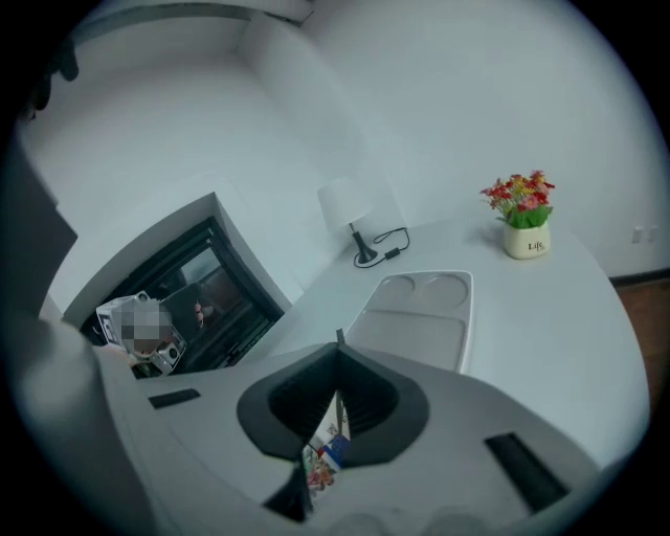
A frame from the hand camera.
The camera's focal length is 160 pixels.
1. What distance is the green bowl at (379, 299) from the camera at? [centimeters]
I don't see a green bowl.
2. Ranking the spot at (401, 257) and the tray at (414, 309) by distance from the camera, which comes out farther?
The spot at (401, 257) is farther.
